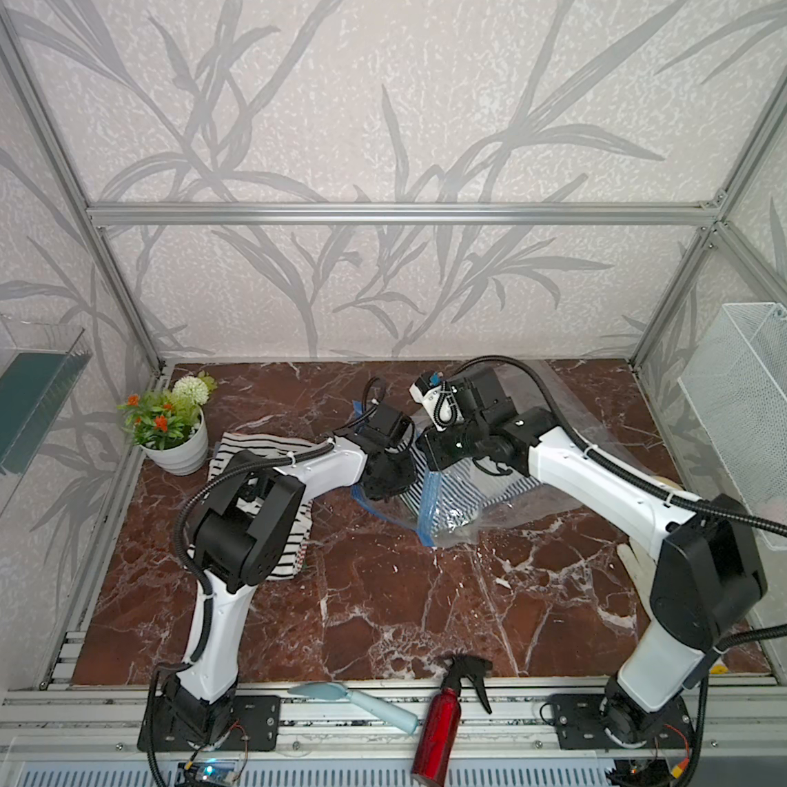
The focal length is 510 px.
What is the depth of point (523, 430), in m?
0.626
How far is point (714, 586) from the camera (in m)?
0.462
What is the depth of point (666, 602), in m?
0.490
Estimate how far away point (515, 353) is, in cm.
127.0
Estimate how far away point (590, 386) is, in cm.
118.7
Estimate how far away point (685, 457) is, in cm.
111.0
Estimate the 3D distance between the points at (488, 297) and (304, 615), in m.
0.763
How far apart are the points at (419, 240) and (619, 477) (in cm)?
66.9
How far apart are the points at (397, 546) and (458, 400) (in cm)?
35.8
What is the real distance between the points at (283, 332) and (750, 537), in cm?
97.7
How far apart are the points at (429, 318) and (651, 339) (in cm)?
52.5
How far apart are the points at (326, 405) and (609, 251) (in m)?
0.686
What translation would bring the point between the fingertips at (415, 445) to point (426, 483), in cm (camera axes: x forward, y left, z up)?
-2.8, -1.6, -6.1
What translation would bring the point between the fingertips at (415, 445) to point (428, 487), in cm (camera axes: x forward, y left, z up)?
-3.2, -1.9, -6.7
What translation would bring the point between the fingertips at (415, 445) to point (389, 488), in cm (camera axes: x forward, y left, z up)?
2.4, 4.3, -7.7
